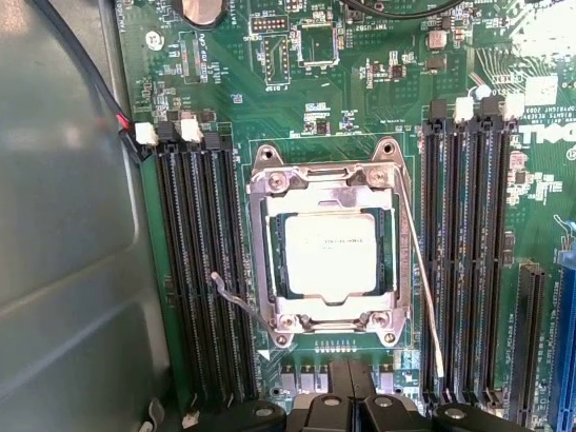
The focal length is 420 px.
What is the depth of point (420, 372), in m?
0.22
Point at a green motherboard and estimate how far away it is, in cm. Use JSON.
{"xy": [329, 62], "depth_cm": 18.1}
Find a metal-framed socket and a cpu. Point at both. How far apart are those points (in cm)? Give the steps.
Metal-framed socket: at (258, 253), depth ≈ 20.6 cm
Cpu: at (329, 250), depth ≈ 19.9 cm
Offset in the image plane ≈ 3.5 cm
Depth offset = 20.6 − 19.9 = 0.7 cm
Straight-line distance = √(offset in the image plane² + depth offset²) = √(3.5² + 0.7²) = 3.6 cm
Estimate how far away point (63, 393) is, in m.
0.15
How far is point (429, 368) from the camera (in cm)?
21.6
